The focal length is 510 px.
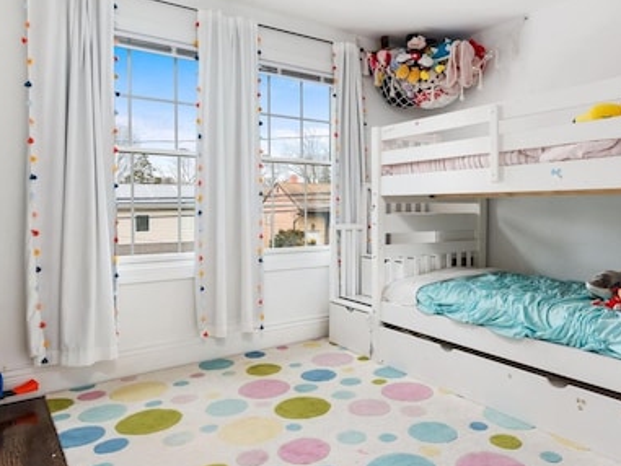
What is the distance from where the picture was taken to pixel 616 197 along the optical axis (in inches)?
113

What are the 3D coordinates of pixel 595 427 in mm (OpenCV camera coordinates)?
(1148, 784, 1908)

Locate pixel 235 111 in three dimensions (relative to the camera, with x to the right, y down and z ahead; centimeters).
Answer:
(-46, -77, 338)

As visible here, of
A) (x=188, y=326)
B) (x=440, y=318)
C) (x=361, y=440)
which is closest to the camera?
(x=361, y=440)

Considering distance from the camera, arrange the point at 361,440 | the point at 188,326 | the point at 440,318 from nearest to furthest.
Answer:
the point at 361,440 → the point at 440,318 → the point at 188,326

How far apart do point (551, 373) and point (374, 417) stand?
84 cm

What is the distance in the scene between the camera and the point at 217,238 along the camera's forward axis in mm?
3312

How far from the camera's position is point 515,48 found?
11.5ft

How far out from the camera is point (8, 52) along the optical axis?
2.85m

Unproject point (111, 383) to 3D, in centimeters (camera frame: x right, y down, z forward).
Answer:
(-112, 87, 304)

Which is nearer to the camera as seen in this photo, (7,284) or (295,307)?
(7,284)

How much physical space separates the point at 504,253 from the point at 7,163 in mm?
3084

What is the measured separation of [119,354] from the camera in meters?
3.16

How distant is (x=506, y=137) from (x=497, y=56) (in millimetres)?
1565

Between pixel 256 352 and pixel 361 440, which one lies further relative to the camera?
pixel 256 352

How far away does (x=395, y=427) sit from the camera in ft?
7.33

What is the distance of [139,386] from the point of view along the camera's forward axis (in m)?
2.96

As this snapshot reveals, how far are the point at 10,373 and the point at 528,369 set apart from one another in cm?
266

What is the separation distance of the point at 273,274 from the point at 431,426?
176 cm

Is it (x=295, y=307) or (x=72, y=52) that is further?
(x=295, y=307)

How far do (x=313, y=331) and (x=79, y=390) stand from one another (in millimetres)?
1573

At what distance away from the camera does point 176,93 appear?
3.38m

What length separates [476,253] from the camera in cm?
366
